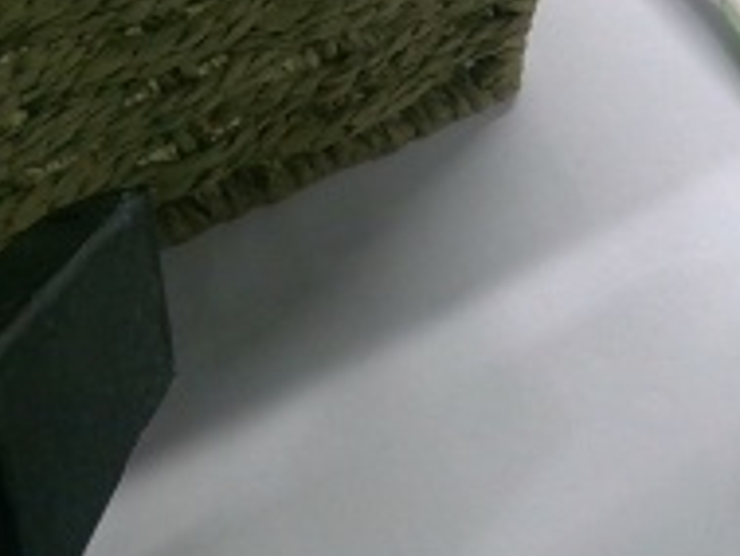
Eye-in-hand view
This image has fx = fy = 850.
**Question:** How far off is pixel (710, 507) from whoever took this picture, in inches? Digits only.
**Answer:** 5

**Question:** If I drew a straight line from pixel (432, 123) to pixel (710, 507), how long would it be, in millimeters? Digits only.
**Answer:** 79

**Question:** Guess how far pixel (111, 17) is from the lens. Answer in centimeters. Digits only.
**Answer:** 10

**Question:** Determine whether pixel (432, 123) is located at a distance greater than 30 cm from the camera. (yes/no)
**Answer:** No.

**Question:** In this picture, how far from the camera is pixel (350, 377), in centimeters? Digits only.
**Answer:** 14

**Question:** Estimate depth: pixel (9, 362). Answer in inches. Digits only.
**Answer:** 3

